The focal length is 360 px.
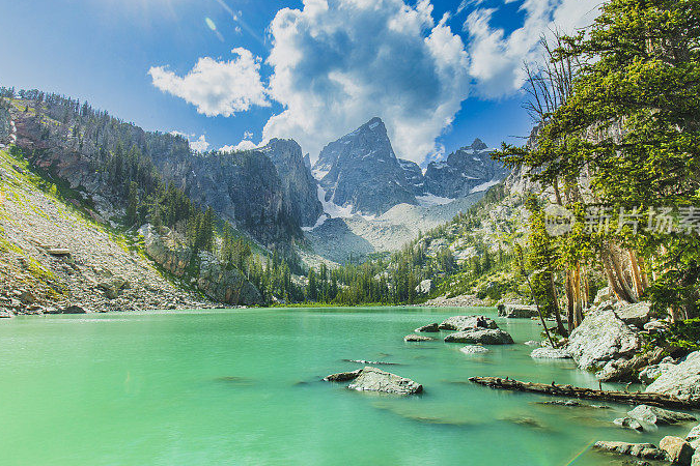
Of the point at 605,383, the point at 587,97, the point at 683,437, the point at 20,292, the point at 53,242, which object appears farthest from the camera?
the point at 53,242

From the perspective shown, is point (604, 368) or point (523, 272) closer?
point (604, 368)

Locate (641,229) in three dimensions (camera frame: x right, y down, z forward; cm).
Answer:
(751, -10, 910)

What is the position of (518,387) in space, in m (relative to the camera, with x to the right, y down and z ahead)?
(6.55, 6.00, 14.09)

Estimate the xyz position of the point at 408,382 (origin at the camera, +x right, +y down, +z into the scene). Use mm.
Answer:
(2381, 6029, 14787)

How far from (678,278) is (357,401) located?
1047 centimetres

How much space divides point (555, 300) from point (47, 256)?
85487 mm

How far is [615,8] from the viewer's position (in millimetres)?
10752

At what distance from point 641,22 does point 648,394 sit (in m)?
11.7

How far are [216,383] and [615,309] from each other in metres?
23.4

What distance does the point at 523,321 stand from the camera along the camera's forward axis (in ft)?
197

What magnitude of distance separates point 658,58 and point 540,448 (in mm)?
11812

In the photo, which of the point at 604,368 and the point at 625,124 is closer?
the point at 625,124

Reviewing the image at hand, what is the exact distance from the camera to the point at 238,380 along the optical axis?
663 inches

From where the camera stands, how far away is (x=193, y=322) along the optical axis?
2070 inches

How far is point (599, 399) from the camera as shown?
12.5 metres

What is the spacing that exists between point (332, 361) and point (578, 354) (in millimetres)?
14104

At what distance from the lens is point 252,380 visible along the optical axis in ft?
55.3

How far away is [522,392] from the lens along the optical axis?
13.9 metres

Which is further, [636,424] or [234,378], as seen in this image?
[234,378]

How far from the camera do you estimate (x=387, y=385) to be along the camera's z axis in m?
14.7

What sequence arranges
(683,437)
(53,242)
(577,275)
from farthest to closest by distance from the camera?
(53,242) → (577,275) → (683,437)

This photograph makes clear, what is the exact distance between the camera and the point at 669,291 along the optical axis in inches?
372
